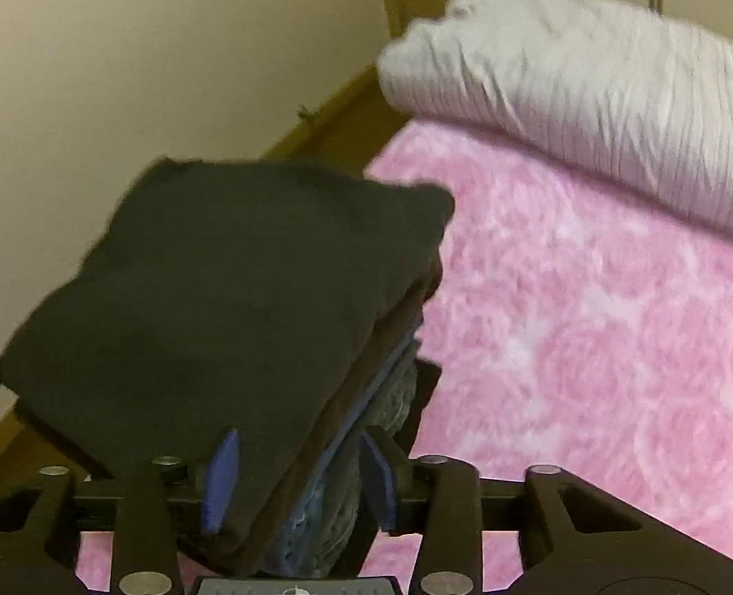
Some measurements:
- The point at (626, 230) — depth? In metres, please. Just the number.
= 0.610
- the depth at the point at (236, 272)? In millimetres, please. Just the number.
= 352
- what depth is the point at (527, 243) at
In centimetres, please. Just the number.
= 61.5
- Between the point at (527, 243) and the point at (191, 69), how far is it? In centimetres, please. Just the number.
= 101.4
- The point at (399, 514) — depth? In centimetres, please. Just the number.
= 9.0
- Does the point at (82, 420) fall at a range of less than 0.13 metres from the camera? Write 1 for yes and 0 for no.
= 0
